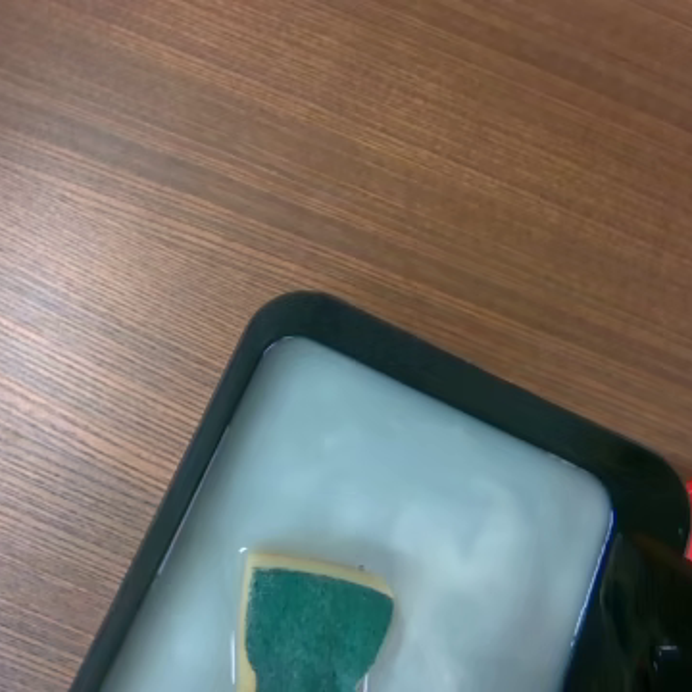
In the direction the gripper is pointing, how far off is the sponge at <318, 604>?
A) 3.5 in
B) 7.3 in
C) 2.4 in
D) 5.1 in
A

